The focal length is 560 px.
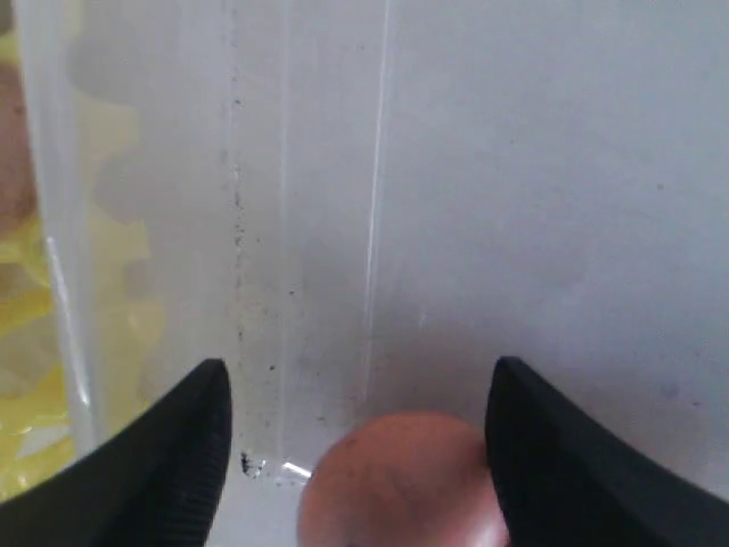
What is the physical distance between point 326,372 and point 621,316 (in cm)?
7.8

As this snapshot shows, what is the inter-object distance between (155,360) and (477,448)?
0.329 ft

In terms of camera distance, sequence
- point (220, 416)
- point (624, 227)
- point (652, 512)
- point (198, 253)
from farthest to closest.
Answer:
point (198, 253)
point (624, 227)
point (220, 416)
point (652, 512)

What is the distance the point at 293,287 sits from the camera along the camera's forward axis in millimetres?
155

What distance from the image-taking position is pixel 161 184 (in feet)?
0.503

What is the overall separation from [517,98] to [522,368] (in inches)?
2.35

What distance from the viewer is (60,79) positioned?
14.8cm

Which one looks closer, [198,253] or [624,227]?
[624,227]

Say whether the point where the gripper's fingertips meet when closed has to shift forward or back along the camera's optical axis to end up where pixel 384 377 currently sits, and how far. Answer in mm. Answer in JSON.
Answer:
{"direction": "forward", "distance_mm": 38}

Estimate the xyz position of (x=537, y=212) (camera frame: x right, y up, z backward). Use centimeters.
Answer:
(4.0, 1.1, -13.5)

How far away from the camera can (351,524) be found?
11.2cm

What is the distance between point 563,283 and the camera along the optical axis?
0.458ft

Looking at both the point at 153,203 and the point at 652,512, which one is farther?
the point at 153,203

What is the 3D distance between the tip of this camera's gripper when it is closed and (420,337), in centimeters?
3.7

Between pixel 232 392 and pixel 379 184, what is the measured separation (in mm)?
78

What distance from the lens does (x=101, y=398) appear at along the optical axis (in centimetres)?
18.2

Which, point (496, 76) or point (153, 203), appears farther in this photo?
point (153, 203)

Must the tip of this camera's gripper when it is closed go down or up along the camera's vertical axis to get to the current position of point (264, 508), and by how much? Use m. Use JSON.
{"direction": "down", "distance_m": 0.048}

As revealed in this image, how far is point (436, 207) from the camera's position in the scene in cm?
14.0

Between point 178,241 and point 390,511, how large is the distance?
9.0cm

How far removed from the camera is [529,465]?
9.9cm

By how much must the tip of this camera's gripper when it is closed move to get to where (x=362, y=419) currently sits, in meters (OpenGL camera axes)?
(0.000, -0.014, -0.045)

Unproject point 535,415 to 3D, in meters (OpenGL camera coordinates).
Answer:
(0.028, -0.026, -0.096)

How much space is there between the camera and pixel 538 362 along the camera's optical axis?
0.486ft

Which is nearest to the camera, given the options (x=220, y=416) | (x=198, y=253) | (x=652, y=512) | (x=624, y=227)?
(x=652, y=512)

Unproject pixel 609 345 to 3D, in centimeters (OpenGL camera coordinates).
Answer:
(6.0, -2.1, -14.3)

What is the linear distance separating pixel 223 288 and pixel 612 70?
0.361ft
